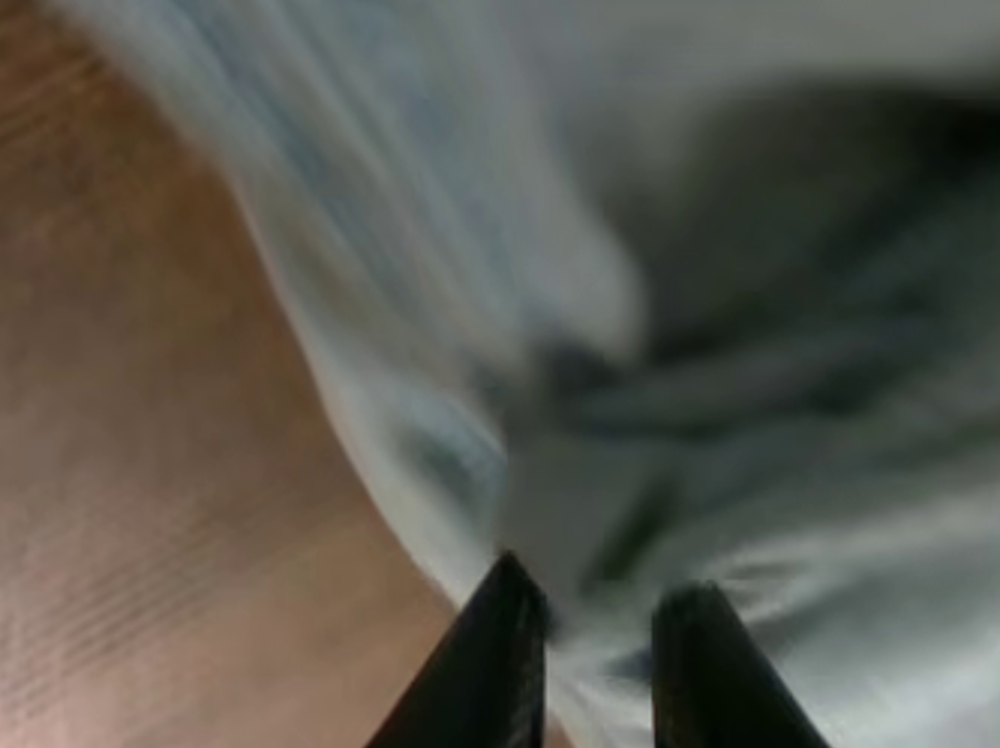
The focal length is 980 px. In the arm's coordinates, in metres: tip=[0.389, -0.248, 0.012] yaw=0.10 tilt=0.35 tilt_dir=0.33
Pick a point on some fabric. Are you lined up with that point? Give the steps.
Fabric: pixel (875, 106)
Spot straight below the gripper: (547, 496)
Error right in the picture ≈ 0.040 m
Error up in the picture ≈ 0.042 m
Picture right, in the arm's axes = (cos(yaw), sin(yaw)) = (cos(0.10), sin(0.10)) = (0.995, 0.100)
Picture up, in the arm's axes = (-sin(yaw), cos(yaw)) = (-0.100, 0.995)
Move = error right · picture right + error up · picture up = 0.040 · (0.995, 0.100) + 0.042 · (-0.100, 0.995) = (0.036, 0.046) m
Goal = tip + move = (0.389, -0.248) + (0.036, 0.046) = (0.425, -0.202) m
Length of the move = √(0.036² + 0.046²) = 0.058 m
Lined up (within 0.02 m)? 0.058 ≥ 0.02, so no
